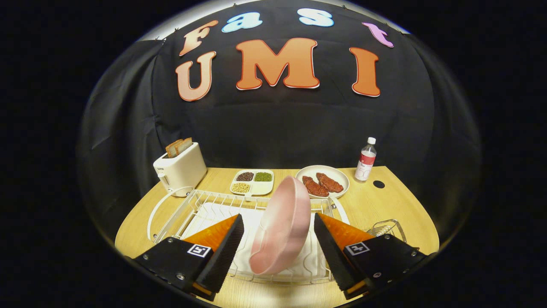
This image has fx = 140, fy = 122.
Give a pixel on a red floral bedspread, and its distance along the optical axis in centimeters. not in this picture
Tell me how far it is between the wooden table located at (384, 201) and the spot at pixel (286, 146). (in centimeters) 48.9 centimeters
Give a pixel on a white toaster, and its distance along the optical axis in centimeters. (181, 169), 39.4 centimeters
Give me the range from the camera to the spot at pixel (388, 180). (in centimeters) 45.9 centimeters
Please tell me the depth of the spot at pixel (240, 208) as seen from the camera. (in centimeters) 37.1 centimeters
